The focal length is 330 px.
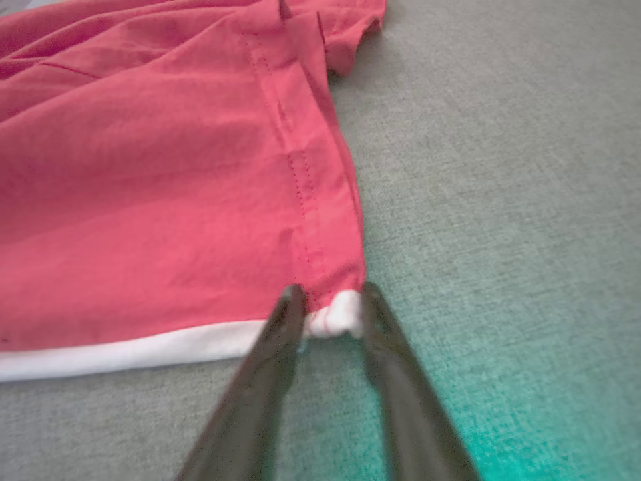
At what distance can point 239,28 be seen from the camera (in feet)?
0.439

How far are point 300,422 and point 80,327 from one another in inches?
2.80

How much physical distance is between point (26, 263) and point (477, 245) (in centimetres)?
14.8

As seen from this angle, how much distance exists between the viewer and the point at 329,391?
91 millimetres

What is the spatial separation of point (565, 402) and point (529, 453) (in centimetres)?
1.8

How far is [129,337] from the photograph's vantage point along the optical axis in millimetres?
96

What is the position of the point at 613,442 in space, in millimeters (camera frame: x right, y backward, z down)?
(78, -78, 53)

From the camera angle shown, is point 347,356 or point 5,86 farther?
point 5,86

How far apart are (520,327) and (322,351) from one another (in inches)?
2.36

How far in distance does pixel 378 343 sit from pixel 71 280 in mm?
96

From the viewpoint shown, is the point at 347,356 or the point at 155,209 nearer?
the point at 347,356

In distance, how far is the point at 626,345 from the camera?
0.089 meters

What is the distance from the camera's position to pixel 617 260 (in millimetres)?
101

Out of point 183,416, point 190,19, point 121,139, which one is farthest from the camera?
point 190,19

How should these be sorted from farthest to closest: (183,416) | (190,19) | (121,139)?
(190,19), (121,139), (183,416)

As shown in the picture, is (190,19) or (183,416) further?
(190,19)

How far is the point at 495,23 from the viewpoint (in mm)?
201

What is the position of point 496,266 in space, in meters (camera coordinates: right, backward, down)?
(0.057, -0.105, 0.008)

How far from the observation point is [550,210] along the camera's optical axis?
0.372ft

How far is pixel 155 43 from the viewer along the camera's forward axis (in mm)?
142

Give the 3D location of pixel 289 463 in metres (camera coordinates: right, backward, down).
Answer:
(-0.008, -0.083, 0.059)

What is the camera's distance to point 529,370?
89 millimetres

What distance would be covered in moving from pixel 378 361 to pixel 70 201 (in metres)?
0.117
